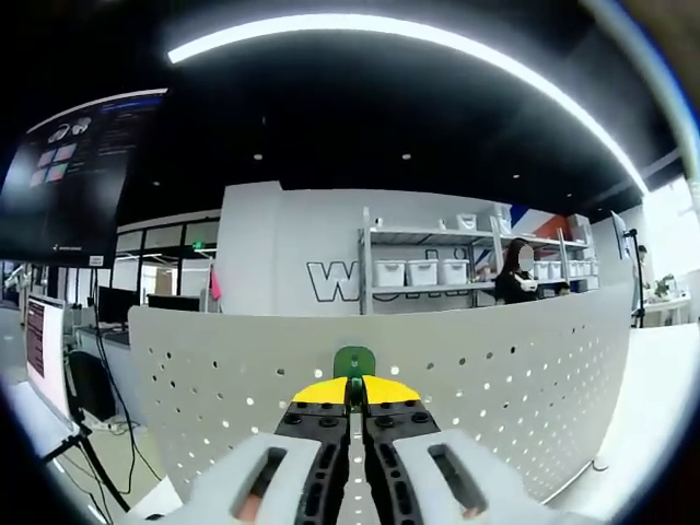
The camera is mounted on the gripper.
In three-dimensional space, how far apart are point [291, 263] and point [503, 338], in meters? 2.633 m
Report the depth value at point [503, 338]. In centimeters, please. 15.0 cm
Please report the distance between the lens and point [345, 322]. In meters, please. 0.148 m
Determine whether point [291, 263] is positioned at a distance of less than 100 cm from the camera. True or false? false
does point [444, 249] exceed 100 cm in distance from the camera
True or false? true
